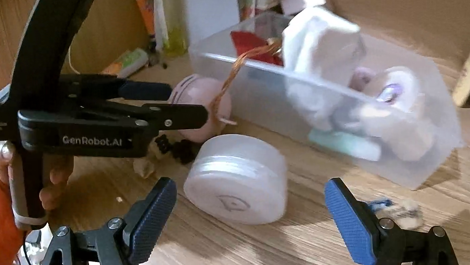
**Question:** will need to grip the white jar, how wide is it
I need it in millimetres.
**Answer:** 59

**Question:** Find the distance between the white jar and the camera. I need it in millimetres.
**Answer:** 106

